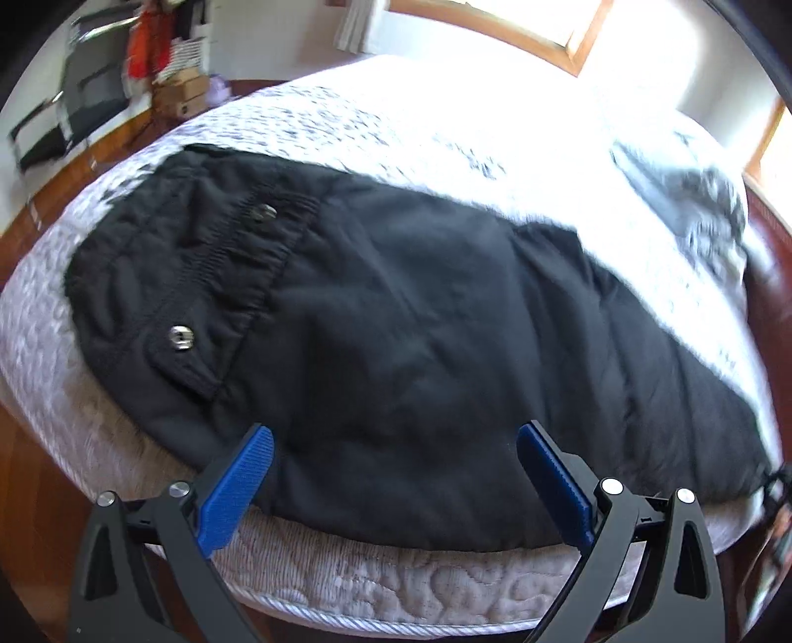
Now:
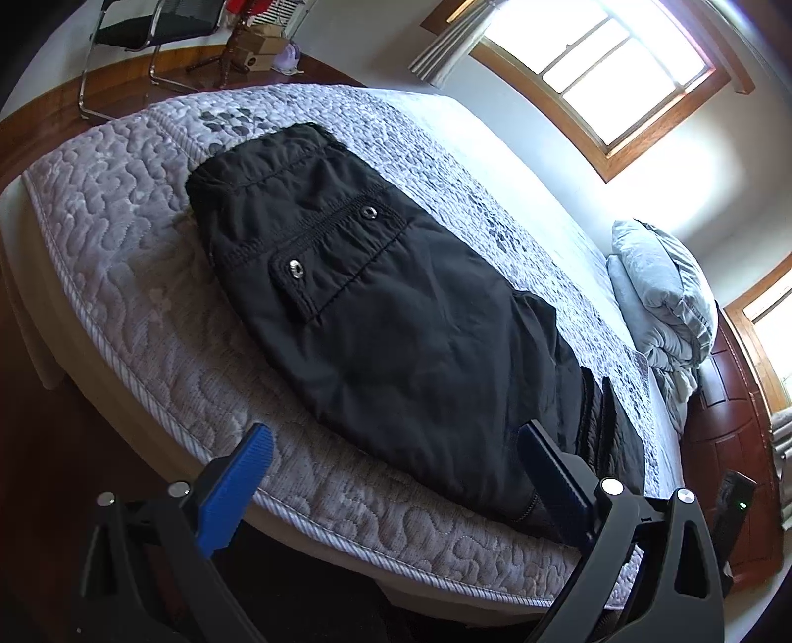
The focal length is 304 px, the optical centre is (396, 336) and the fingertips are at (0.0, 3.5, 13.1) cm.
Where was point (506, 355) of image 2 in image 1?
[524, 323]
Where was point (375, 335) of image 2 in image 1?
[303, 379]
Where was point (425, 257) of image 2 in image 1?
[355, 235]
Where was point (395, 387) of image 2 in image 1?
[356, 440]
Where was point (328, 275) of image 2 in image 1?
[225, 324]
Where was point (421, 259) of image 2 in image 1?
[349, 240]
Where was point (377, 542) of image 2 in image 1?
[403, 615]
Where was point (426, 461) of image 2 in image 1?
[428, 528]
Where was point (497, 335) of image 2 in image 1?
[500, 300]
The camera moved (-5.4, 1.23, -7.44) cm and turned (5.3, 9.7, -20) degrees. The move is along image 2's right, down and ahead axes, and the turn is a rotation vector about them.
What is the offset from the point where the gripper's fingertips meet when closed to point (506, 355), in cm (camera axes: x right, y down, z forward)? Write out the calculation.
Same point in image 1: (524, 323)
Lens distortion: small
Corrected for the turn = (524, 323) rotated by (-5.3, -9.7, 20) degrees = (461, 384)
Shift in x = 461 - 506 = -45 px
Pixels from centre = 461 - 396 = 65 px
Depth = (focal length * move right - pixels from centre * move ahead) / shift = (304 * (-5.4) - 65 * (-7.44)) / (-45) = (-1641.6 - (-483.6)) / (-45) = -1158 / (-45) = 25.7 cm
Right of the camera: about 9.8 cm
Down from the camera: about 1.7 cm
From the fingertips = (right, down, depth) - fingertips = (9.8, 1.7, 25.7) - (0.0, 3.5, 13.1) = (9.8, -1.8, 12.6) cm
If I closed now, would that point be between the fingertips? no
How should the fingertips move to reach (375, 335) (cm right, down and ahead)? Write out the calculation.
Same point in image 1: (303, 379)
Lens distortion: small
Corrected for the turn = (303, 379) rotated by (-5.3, -9.7, 20) degrees = (227, 365)
Shift in x = 227 - 375 = -148 px
Pixels from centre = 227 - 396 = -169 px
Depth = (focal length * move right - pixels from centre * move ahead) / shift = (304 * (-5.4) - (-169) * (-7.44)) / (-148) = (-1641.6 - 1257.36) / (-148) = -2898.96 / (-148) = 19.6 cm
Right of the camera = (x - centre x) * depth / focal length = (375 - 396) * 19.6 / 304 = -1.4 cm
Down from the camera = (y - centre y) * depth / focal length = (335 - 336) * 19.6 / 304 = -0.1 cm
From the fingertips = (right, down, depth) - fingertips = (-1.4, -0.1, 19.6) - (0.0, 3.5, 13.1) = (-1.4, -3.6, 6.5) cm
If I closed now, would that point be between the fingertips? no
